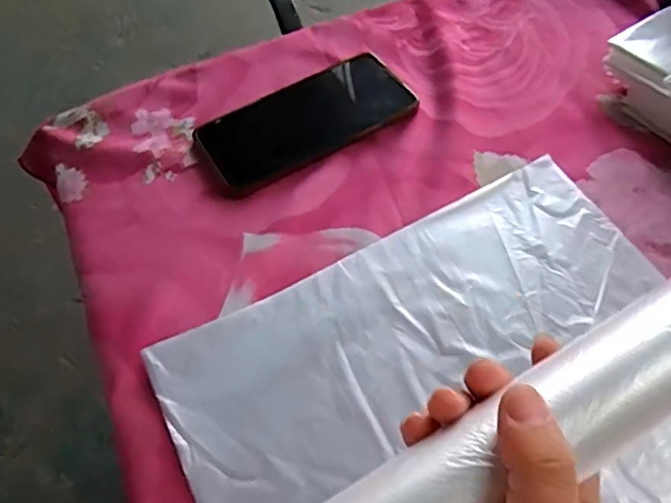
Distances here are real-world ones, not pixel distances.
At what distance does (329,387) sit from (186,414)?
0.276 ft

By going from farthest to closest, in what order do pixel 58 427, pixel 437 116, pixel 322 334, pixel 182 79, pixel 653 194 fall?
pixel 58 427 > pixel 182 79 > pixel 437 116 > pixel 653 194 > pixel 322 334

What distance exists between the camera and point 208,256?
39.1 centimetres

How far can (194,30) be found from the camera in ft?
4.335

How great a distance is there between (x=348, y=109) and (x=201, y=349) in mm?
212

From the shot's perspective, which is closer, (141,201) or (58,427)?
(141,201)

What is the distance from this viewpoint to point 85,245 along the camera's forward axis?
1.366ft

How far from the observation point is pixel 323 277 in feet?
1.236

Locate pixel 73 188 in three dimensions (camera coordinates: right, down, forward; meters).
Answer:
(-0.196, -0.048, 0.437)

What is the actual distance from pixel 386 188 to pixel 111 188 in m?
0.203

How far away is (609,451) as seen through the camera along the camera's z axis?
205 millimetres

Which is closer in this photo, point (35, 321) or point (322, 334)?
point (322, 334)

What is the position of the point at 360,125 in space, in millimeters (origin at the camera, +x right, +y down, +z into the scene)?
(19, -95, 440)

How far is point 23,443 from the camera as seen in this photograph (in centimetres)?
91.6

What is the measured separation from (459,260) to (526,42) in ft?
0.725

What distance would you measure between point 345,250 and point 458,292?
0.079m

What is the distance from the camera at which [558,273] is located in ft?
1.213

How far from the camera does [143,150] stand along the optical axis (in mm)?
443

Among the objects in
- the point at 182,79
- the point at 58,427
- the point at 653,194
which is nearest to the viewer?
the point at 653,194

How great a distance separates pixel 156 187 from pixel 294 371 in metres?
0.180

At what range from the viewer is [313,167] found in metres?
0.425

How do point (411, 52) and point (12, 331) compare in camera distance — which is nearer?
point (411, 52)

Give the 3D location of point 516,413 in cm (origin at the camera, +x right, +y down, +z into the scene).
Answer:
(5.8, 5.3, 18.9)
